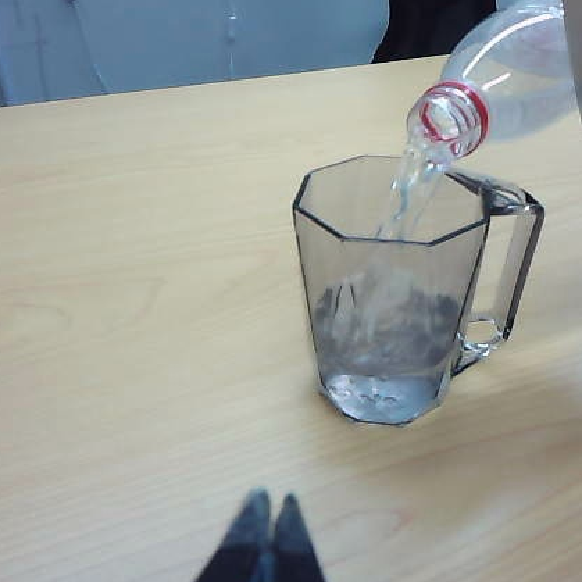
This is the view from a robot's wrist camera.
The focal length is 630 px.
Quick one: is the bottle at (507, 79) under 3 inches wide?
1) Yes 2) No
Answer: 1
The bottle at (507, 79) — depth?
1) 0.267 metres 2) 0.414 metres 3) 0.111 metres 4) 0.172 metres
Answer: 1
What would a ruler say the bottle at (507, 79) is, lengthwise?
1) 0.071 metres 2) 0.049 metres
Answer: 1
